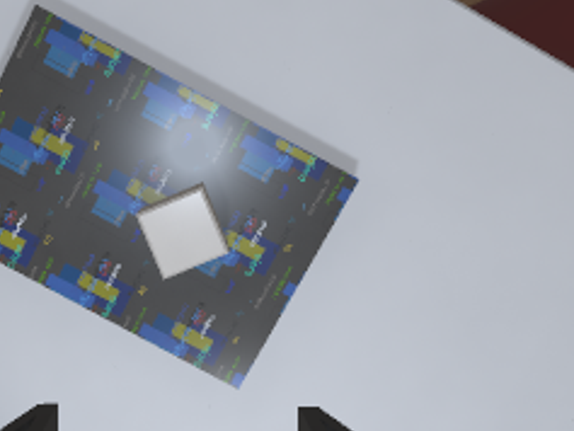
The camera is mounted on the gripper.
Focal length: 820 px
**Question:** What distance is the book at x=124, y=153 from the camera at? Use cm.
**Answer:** about 40.4 cm

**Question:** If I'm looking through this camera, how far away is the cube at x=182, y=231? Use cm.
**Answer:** about 37.8 cm

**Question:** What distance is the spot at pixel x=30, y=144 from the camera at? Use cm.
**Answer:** about 40.0 cm

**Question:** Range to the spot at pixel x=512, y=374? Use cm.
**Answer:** about 44.9 cm

